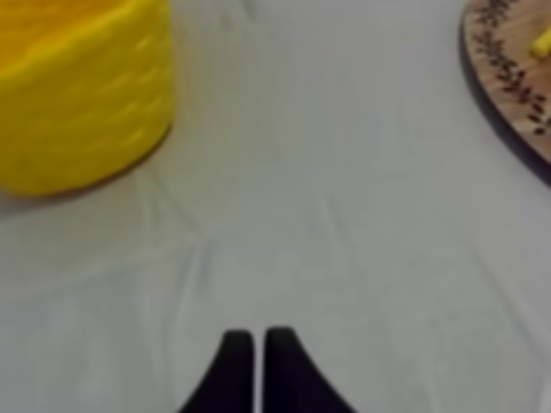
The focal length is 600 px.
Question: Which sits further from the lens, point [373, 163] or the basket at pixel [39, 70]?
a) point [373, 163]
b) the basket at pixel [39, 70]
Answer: a)

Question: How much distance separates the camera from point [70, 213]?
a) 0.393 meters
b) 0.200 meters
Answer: a)

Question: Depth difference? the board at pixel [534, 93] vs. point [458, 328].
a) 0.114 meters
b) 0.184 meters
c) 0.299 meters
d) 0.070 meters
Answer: d)

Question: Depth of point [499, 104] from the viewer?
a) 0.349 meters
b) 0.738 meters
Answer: a)

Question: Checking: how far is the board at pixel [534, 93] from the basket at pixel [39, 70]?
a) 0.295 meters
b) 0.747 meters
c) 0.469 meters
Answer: a)

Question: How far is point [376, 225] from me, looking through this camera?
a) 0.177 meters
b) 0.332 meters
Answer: b)

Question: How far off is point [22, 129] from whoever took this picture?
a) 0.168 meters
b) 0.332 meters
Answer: b)

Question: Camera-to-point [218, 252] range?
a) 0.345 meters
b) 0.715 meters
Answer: a)

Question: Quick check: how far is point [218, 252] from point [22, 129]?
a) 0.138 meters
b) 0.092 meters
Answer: a)

